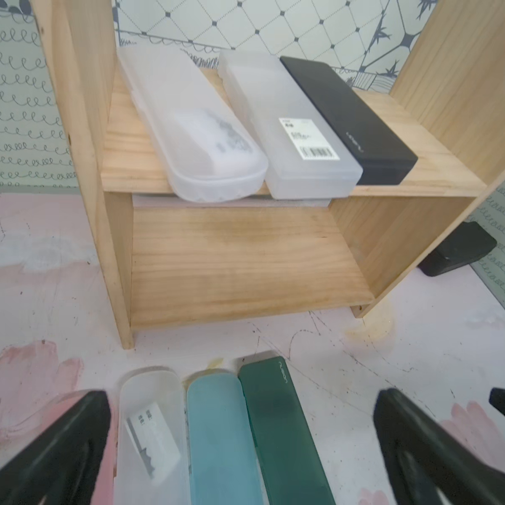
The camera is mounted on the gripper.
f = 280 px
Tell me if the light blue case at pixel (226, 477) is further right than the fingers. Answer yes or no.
No
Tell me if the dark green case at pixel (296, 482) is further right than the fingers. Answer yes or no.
Yes
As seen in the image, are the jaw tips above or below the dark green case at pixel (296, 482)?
Above
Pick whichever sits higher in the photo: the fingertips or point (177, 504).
The fingertips
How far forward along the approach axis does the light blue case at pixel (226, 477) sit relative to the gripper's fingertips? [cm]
Approx. 11.3 centimetres
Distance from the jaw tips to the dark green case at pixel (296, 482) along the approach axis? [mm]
Approx. 111 millimetres
